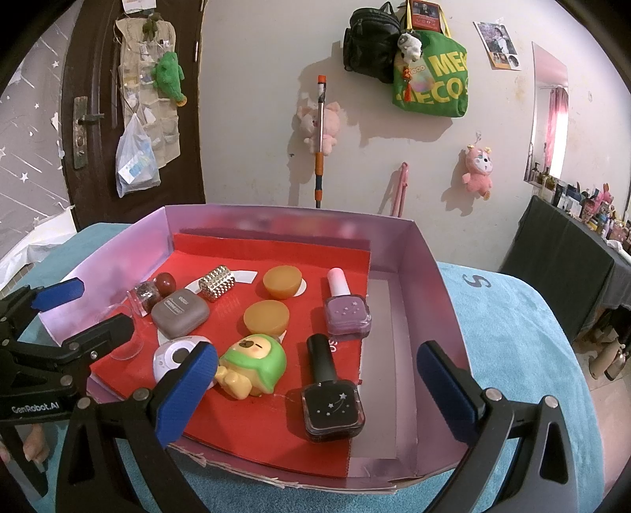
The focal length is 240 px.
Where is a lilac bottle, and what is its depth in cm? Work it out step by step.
Pixel: (347, 312)
Endpoints: (324, 306), (365, 301)
Apparent size = √((365 - 324)² + (306 - 301)²) = 41 px
True size ≈ 3.3 cm
Distance = focal length · true size / apparent size = 240 · 3.3 / 41 = 19.3 cm
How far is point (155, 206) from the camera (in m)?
0.874
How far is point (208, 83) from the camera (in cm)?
85.8
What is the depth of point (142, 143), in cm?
59.5
